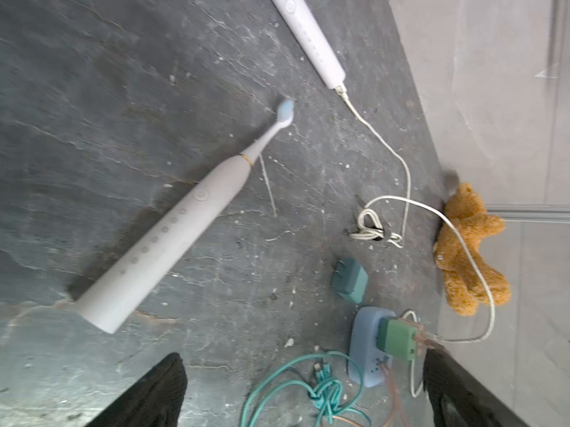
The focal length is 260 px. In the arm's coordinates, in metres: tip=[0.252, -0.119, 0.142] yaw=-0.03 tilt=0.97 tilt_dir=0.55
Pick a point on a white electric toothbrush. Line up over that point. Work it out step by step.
White electric toothbrush: at (125, 284)
Where the gripper would land: (158, 302)
Offset right in the image ≈ -0.026 m
Offset up in the image ≈ 0.018 m
Image right, in the arm's axes = (cos(yaw), sin(yaw)) = (cos(-0.03), sin(-0.03)) = (1.000, -0.030)
Image up, in the arm's axes = (-sin(yaw), cos(yaw)) = (0.030, 1.000)
Move = offset right × image right + offset up × image up = -0.026 × (1.000, -0.030) + 0.018 × (0.030, 1.000) = (-0.025, 0.019) m
Goal = tip + move = (0.252, -0.119) + (-0.025, 0.019) = (0.227, -0.100) m
Distance to move = √((-0.025)² + 0.019²) = 0.031 m
Lined up already (within 0.02 m)? 0.031 ≥ 0.02, so no
